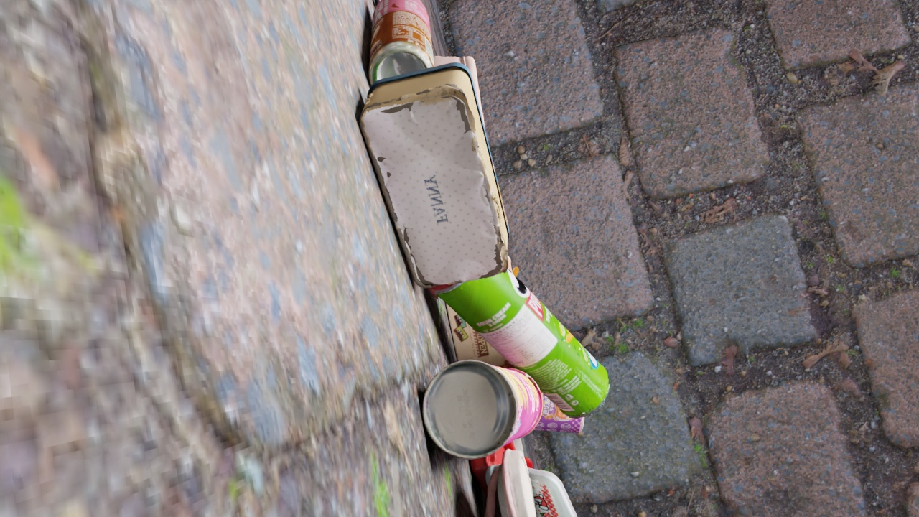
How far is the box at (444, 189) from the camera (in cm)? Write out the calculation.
Opposite edges: (410, 72), (459, 281)
Actual size parallel to the image plane: about 17.1 cm
Size in pixels = sqrt((459 - 410)^2 + (281 - 72)^2) = 215 px
Focal length: about 660 px
Depth = focal length * actual size / size in pixels = 660 * 17.1 / 215 = 52.5 cm
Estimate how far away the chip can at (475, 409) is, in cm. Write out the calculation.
Opposite edges: (422, 409), (542, 409)
Actual size parallel to the image plane: about 10.3 cm
Size in pixels = 542 - 422 = 120 px
Depth = focal length * actual size / size in pixels = 660 * 10.3 / 120 = 56.7 cm
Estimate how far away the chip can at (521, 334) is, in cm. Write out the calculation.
Opposite edges: (470, 280), (602, 403)
Actual size parallel to the image plane: about 18.5 cm
Size in pixels = sqrt((602 - 470)^2 + (403 - 280)^2) = 180 px
Depth = focal length * actual size / size in pixels = 660 * 18.5 / 180 = 67.8 cm
